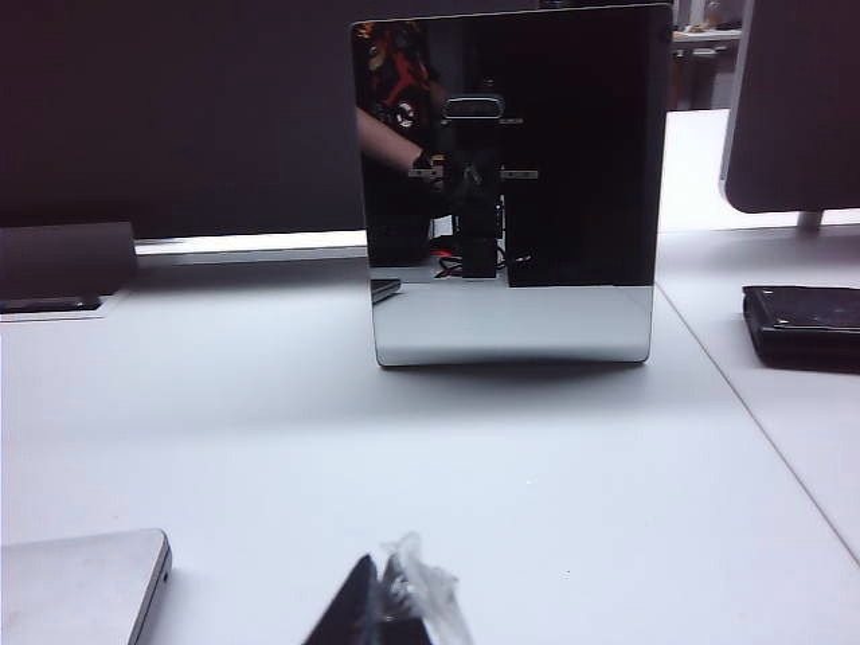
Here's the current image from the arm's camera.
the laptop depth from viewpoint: 0.261 m
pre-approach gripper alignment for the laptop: 0.142 m left, then 0.153 m down
